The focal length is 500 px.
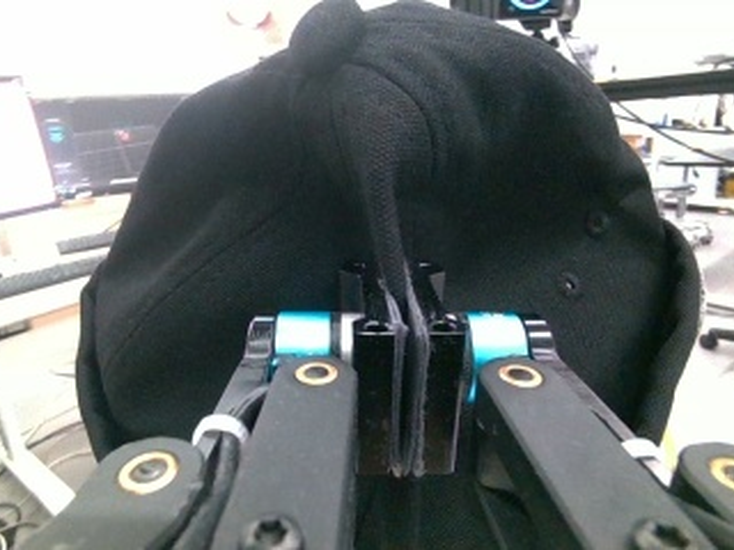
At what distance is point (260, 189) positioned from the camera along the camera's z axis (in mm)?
105

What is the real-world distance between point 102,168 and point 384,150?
1.700 m

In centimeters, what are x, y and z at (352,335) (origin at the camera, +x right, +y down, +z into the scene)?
(-0.3, 1.0, 8.5)

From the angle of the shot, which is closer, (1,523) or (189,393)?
(189,393)

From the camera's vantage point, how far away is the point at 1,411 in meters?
1.383

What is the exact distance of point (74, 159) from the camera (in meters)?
1.476

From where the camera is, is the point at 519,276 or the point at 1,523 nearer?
the point at 519,276

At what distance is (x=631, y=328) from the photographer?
13.3 centimetres

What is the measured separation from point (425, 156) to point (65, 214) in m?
2.358

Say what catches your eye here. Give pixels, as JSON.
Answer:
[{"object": "black cap", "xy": [393, 207]}]

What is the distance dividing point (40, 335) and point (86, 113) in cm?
131.0

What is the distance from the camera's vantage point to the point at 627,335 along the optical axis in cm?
13.2

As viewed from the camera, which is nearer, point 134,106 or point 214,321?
point 214,321

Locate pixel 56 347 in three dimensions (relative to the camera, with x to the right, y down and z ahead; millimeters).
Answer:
(-1472, 342, 2268)

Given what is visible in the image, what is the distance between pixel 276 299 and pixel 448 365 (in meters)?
0.042

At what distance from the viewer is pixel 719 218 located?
13.196 ft

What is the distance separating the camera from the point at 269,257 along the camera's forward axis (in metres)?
0.105

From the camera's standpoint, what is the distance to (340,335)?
85mm
